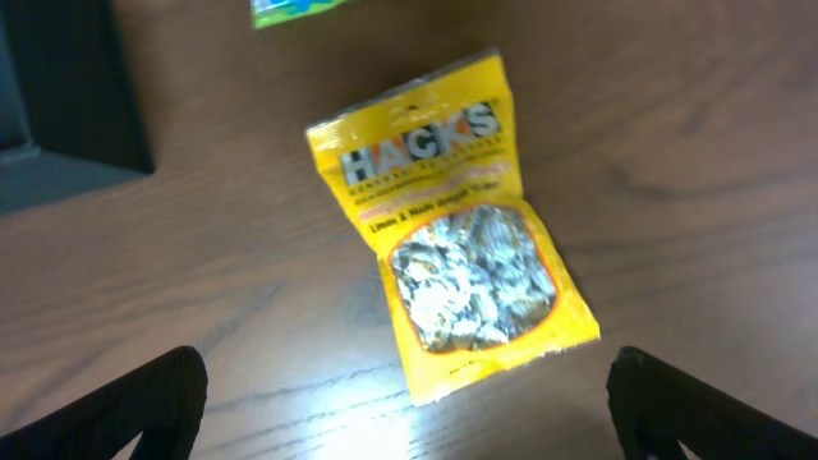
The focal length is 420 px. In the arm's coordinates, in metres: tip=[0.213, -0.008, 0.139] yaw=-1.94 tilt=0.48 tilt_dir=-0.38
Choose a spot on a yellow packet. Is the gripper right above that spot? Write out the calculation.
Yellow packet: pixel (416, 152)
Spot straight below the gripper: (405, 306)
Gap right in the picture ≈ 0.006 m
Gap up in the picture ≈ 0.083 m
Picture right, in the arm's axes = (cos(yaw), sin(yaw)) = (cos(-1.94), sin(-1.94)) = (-0.361, -0.933)
Picture up, in the arm's axes = (-sin(yaw), cos(yaw)) = (0.933, -0.361)
Move = gap right × picture right + gap up × picture up = 0.006 × (-0.361, -0.933) + 0.083 × (0.933, -0.361) = (0.075, -0.036) m
Target = tip + move = (0.213, -0.008) + (0.075, -0.036) = (0.288, -0.044) m
Length of the move = √(0.075² + (-0.036)²) = 0.083 m
Lined up (within 0.02 m)? 0.083 ≥ 0.02, so no
